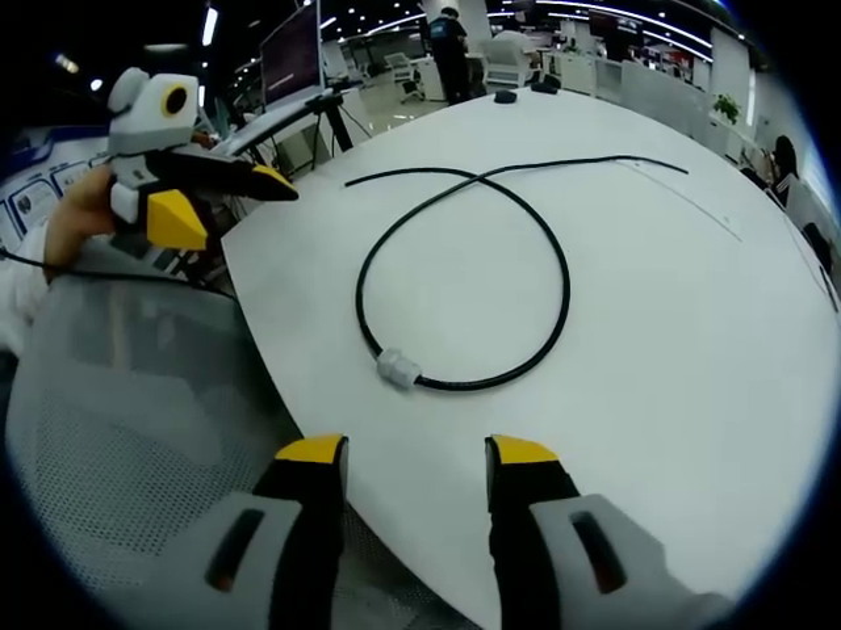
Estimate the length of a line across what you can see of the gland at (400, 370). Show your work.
Physical size ≈ 3.1 cm
Edges: (379, 357), (416, 380)
Apparent size = √((416 − 379)² + (380 − 357)²) = 44 px
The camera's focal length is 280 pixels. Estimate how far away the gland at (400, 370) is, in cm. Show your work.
Depth = focal length × physical size / apparent size = 280 × 3.1 / 44 = 19.7 cm
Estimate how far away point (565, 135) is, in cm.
40.1
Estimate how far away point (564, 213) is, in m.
0.27
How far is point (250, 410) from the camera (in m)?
0.21
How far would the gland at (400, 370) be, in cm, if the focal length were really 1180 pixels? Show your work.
Depth = focal length × physical size / apparent size = 1180 × 3.1 / 44 = 83.1 cm
